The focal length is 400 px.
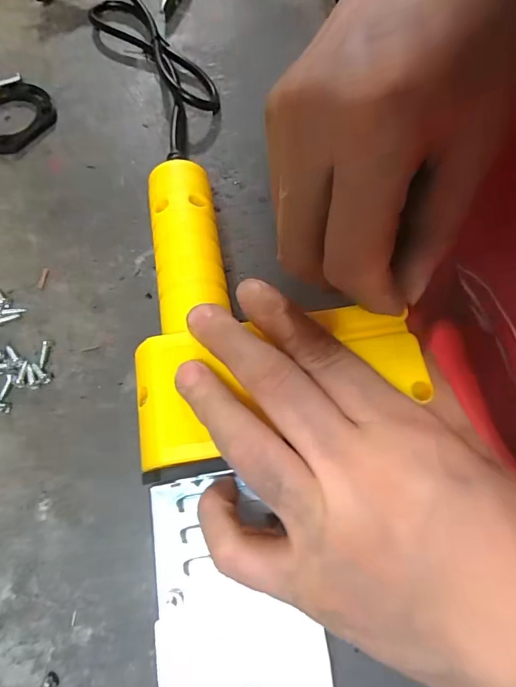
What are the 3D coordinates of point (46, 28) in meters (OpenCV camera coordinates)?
(-0.159, -0.238, 0.292)

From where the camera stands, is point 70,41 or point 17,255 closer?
point 17,255

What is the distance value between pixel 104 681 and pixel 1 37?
0.413 metres

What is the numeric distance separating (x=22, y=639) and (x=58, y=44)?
1.213 feet

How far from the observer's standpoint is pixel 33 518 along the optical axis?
0.186 meters

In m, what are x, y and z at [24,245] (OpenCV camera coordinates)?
(-0.140, -0.059, 0.234)

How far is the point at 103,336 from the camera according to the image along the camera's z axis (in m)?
0.217

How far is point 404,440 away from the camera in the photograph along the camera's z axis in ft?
0.397

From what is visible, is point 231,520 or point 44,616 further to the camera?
point 44,616

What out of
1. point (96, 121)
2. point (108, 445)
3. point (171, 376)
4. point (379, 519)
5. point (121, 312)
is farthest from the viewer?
point (96, 121)

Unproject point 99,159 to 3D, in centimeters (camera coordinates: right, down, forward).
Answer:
(-10.3, -12.0, 25.5)

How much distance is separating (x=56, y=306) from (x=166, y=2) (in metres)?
0.255

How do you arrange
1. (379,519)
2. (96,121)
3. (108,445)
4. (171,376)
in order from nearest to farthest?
(379,519)
(171,376)
(108,445)
(96,121)

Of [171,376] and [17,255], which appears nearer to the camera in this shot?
[171,376]

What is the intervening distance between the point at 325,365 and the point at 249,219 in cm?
13.7

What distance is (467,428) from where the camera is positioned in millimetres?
158

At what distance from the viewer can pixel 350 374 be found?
0.135 m

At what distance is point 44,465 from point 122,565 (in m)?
0.061

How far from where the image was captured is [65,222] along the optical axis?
0.239 m

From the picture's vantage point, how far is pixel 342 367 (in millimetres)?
136

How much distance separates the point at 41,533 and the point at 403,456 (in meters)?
0.167

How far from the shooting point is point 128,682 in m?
0.168

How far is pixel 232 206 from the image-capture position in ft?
0.801
